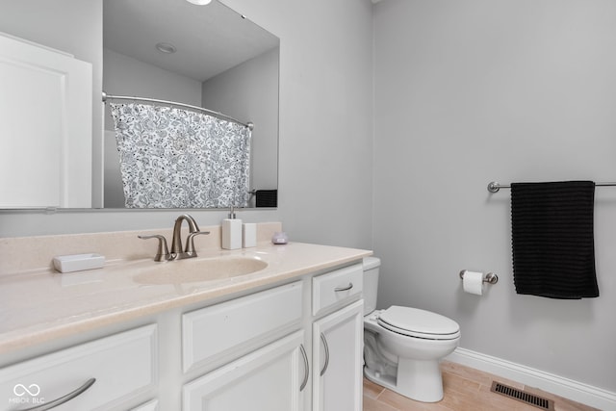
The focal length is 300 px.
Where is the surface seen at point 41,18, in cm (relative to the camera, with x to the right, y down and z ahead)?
(-80, -56, 91)

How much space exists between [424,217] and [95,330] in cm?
204

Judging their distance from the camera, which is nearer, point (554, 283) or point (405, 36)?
point (554, 283)

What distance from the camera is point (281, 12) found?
1.66 metres

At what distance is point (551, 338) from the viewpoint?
1737mm

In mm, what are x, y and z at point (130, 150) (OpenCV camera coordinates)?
(-651, -201, 1106)

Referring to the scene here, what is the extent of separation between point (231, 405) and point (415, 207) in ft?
5.96

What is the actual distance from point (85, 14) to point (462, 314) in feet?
8.05

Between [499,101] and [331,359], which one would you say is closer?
[331,359]

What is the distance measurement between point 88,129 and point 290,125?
3.16ft

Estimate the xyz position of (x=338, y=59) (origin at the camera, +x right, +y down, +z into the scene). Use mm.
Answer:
(207, -1001, 2066)

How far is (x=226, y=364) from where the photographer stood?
75cm

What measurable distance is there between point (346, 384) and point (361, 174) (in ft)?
4.79

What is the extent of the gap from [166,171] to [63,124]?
0.35m

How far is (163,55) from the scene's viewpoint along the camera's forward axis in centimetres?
121

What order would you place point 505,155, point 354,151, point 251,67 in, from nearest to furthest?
point 251,67 < point 505,155 < point 354,151

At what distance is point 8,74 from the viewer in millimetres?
833

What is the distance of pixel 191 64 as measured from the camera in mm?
1293

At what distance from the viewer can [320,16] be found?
1.92 m

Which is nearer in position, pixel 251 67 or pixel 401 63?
pixel 251 67

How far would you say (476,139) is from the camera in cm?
196

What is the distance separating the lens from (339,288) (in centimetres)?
116

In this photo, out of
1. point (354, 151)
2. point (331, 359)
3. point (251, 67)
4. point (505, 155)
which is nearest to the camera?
point (331, 359)
